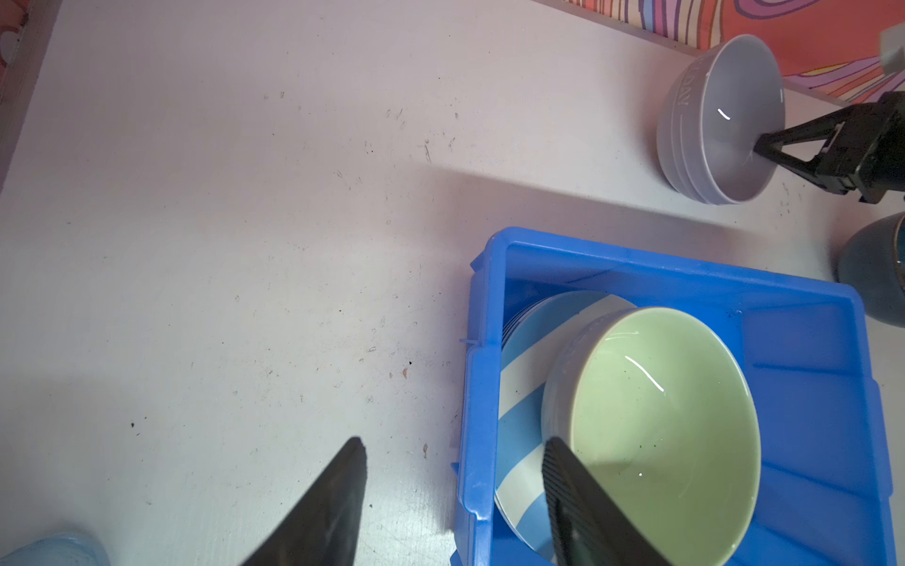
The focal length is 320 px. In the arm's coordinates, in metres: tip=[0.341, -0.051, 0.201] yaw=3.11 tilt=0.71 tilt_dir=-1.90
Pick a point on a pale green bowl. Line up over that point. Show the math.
Pale green bowl: at (648, 407)
Going straight down, the gripper lands at: (398, 387)
Error right in the image: about 0.205 m
Error up in the image: about -0.016 m
Image right, in the arm's axes = (cos(yaw), sin(yaw)) = (cos(3.11), sin(3.11)) = (-1.000, 0.032)
Image up, in the arm's axes = (-sin(yaw), cos(yaw)) = (-0.032, -1.000)
Move = error right * image right + error up * image up = 0.205 * (-1.000, 0.032) + (-0.016) * (-0.032, -1.000) = (-0.204, 0.023) m
New position = tip + move = (0.341, -0.051) + (-0.204, 0.023) = (0.137, -0.028) m
Length of the move = sqrt((-0.204)^2 + 0.023^2) = 0.205 m
Lined up before the move (within 0.02 m)? 0.205 >= 0.02, so no
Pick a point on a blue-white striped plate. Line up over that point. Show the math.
Blue-white striped plate: at (545, 327)
Going straight down, the gripper lands at: (398, 387)
Error right in the image: about 0.115 m
Error up in the image: about 0.047 m
Image right, in the arm's axes = (cos(yaw), sin(yaw)) = (cos(3.11), sin(3.11)) = (-1.000, 0.032)
Image up, in the arm's axes = (-sin(yaw), cos(yaw)) = (-0.032, -1.000)
Move = error right * image right + error up * image up = 0.115 * (-1.000, 0.032) + 0.047 * (-0.032, -1.000) = (-0.117, -0.043) m
New position = tip + move = (0.341, -0.051) + (-0.117, -0.043) = (0.224, -0.094) m
Length of the move = sqrt((-0.117)^2 + (-0.043)^2) = 0.125 m
Lined up before the move (within 0.02 m)? 0.125 >= 0.02, so no
